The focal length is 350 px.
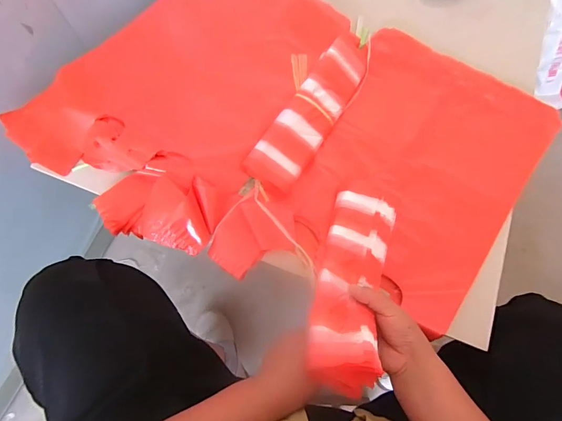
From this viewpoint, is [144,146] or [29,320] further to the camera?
[144,146]

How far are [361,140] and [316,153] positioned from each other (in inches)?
3.57

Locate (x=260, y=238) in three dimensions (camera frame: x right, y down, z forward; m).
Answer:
(-0.031, 0.043, 0.540)

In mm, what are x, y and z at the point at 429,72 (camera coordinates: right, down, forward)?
(279, -259, 654)

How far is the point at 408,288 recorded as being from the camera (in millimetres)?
525

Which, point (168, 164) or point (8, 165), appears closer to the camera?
point (168, 164)

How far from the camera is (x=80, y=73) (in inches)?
23.58

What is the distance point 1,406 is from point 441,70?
4.048ft

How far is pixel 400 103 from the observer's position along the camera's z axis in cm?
63.5

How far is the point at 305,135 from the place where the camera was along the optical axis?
0.576m

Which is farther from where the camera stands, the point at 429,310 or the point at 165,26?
the point at 165,26

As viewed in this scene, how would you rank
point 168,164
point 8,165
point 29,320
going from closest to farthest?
point 29,320, point 168,164, point 8,165

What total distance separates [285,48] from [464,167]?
0.378 meters

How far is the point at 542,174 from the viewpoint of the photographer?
108.9cm

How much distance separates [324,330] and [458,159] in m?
0.401

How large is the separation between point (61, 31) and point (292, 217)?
1.841 feet

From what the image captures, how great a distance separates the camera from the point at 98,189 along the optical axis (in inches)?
23.92

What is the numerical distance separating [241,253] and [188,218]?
9.8 centimetres

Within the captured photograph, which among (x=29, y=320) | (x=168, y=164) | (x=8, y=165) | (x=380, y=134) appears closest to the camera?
(x=29, y=320)

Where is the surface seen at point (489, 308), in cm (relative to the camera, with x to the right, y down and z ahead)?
(30.4, 14.2, 50.7)

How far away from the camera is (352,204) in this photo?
0.516 meters

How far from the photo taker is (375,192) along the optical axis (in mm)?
588

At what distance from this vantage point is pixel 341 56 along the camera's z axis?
0.608m
